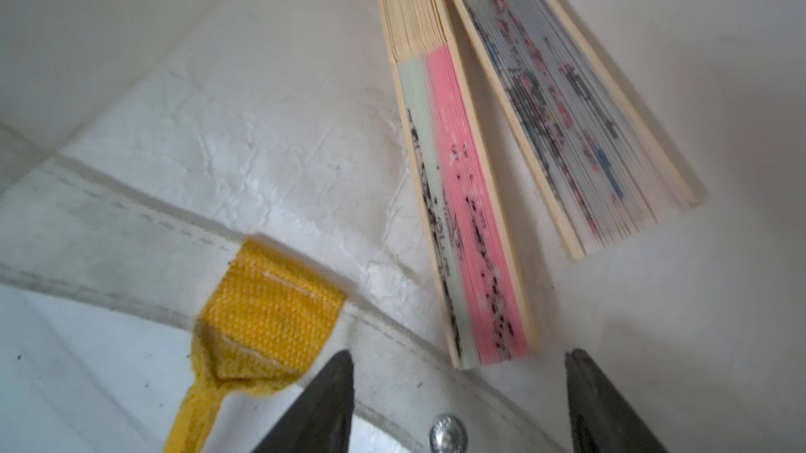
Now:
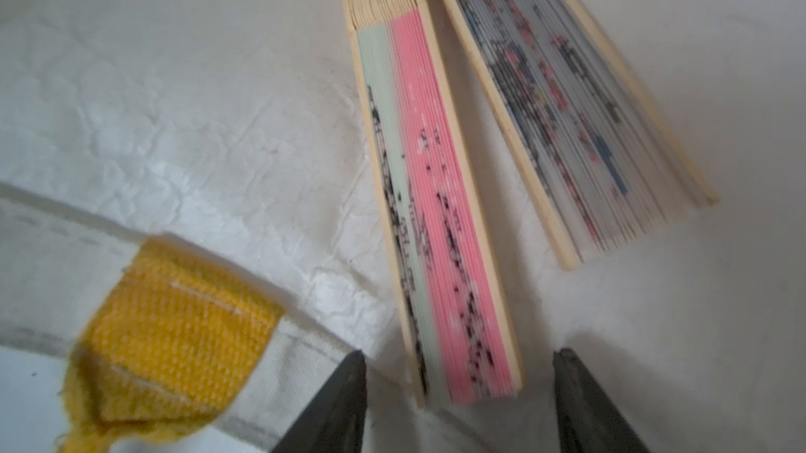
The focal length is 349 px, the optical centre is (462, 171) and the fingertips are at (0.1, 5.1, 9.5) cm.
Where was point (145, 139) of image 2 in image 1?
[245, 161]
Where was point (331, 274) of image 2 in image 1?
[382, 266]
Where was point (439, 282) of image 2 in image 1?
[469, 269]
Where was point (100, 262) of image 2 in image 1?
[213, 257]
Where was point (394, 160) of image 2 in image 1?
[430, 171]
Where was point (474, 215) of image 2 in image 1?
[496, 216]
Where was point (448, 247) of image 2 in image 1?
[476, 241]
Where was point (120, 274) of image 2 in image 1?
[227, 266]
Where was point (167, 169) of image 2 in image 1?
[261, 184]
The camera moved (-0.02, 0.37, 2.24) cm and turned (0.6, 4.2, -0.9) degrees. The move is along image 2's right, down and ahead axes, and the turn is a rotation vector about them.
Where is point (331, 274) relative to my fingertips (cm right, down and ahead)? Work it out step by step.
Same point in image 1: (382, 266)
Lens distortion: small
With the camera's turn undone = (382, 266) rotated by (-0.6, -4.2, 0.9) degrees = (353, 270)
Disparity in x = 353 − 331 = 22 px
Pixels from centre = 353 − 462 = -109 px
Depth = (focal length × move right − pixels from centre × move ahead) / disparity = (349 × (-0.02) − (-109) × 2.24) / 22 = (-6.98 − (-244.16)) / 22 = 237.18 / 22 = 10.8 cm
Right of the camera ≈ -4.0 cm
Down from the camera ≈ 3.0 cm
Offset = (right, down, depth) − fingertips = (-4.0, 3.0, 10.8) − (0.1, 5.1, 9.5) = (-4.1, -2.1, 1.3) cm
Between the fingers? no
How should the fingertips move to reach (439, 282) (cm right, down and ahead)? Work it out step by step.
Same point in image 1: (469, 269)
Lens distortion: small
With the camera's turn undone = (469, 269) rotated by (-0.6, -4.2, 0.9) degrees = (442, 273)
Disparity in y = 273 − 282 = -9 px, too small to triangulate
Estimated depth ≈ 9.7 cm
Right of the camera ≈ -0.6 cm
Down from the camera ≈ 2.9 cm
Offset = (right, down, depth) − fingertips = (-0.6, 2.9, 9.7) − (0.1, 5.1, 9.5) = (-0.7, -2.2, 0.2) cm
Between the fingers? no
